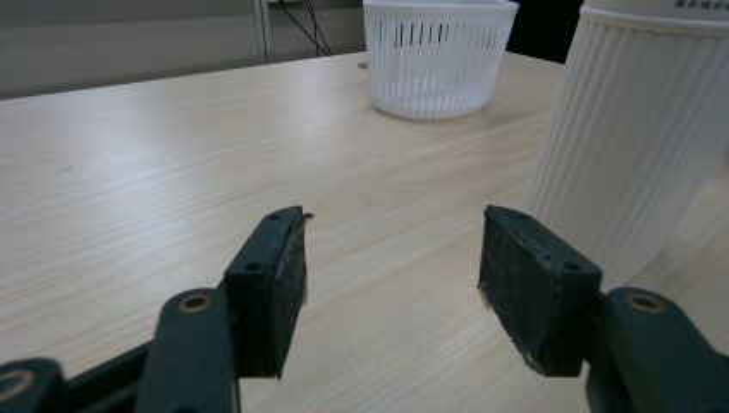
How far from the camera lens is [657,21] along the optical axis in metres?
0.12

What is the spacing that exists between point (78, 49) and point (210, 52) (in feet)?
1.44

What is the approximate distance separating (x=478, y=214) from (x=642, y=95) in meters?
0.11

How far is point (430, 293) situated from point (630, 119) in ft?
0.34

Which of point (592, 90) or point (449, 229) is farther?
point (449, 229)

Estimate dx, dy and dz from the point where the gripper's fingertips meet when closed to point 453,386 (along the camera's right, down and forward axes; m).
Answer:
(0.023, 0.058, 0.023)

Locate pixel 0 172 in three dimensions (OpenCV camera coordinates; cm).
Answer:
(-24.3, -2.3, 24.8)

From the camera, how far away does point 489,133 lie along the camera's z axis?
1.088ft

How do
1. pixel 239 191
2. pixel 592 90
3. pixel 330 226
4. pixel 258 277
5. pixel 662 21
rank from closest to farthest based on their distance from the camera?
pixel 258 277 < pixel 662 21 < pixel 592 90 < pixel 330 226 < pixel 239 191

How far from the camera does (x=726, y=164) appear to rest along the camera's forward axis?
29.4 cm

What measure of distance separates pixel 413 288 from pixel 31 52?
5.202 feet

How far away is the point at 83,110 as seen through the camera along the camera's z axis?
1.128ft

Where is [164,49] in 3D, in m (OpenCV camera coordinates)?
(-0.762, -0.599, 1.409)

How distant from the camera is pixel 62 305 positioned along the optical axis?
159 mm

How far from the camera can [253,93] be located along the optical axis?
0.40 m

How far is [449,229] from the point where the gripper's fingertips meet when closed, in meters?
0.11

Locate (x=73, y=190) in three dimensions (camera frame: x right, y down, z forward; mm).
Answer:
(-184, -10, 233)

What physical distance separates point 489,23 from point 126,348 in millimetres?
326

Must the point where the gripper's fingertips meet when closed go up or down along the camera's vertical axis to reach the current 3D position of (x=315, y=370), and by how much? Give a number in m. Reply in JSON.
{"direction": "down", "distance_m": 0.054}

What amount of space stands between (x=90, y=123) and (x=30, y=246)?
0.18 meters

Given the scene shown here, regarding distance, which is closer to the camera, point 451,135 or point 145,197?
point 145,197

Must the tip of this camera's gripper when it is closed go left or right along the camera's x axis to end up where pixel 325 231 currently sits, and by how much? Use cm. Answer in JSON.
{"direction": "left", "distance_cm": 3.1}

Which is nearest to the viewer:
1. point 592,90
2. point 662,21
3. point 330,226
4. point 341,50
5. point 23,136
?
point 662,21

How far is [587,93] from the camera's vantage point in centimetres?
14.3

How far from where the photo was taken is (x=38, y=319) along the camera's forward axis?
0.504 ft

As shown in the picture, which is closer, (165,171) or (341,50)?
(165,171)

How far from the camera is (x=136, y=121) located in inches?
12.88
